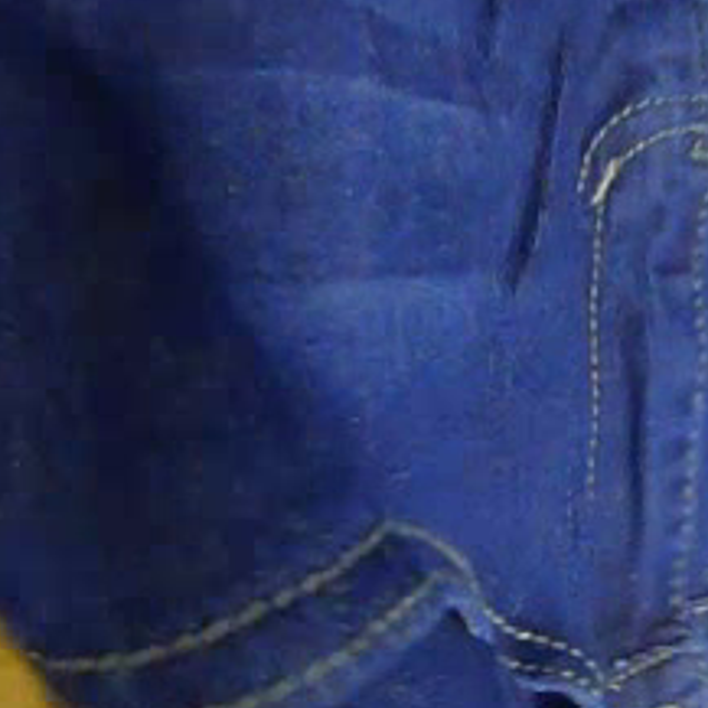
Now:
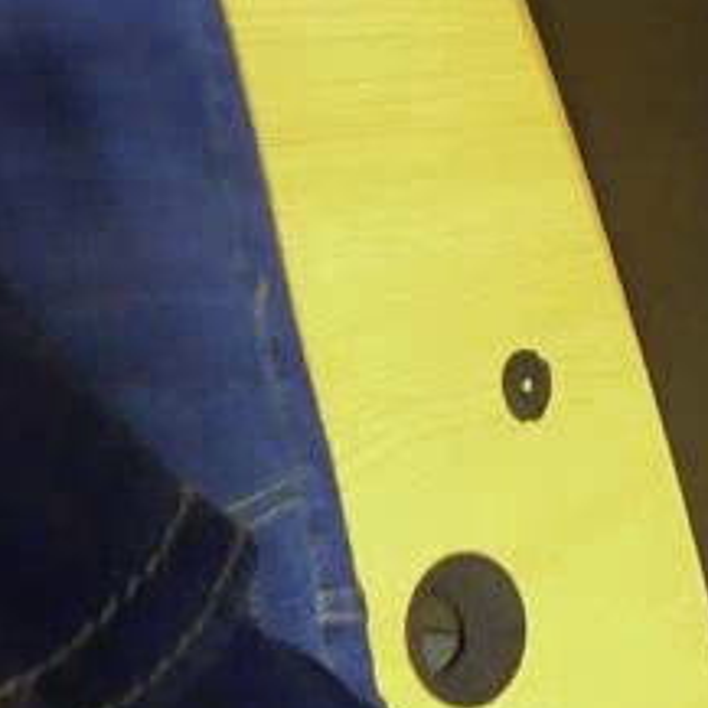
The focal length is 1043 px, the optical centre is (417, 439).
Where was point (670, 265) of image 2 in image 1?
out of view
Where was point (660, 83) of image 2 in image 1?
out of view
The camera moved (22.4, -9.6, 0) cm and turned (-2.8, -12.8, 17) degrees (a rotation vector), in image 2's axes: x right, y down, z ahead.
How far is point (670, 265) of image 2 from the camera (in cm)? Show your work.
Match in image 1: out of view, so can't triangulate
Estimated depth ≈ 38.5 cm
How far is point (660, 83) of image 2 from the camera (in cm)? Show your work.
Match in image 1: out of view, so can't triangulate
Estimated depth ≈ 35.1 cm
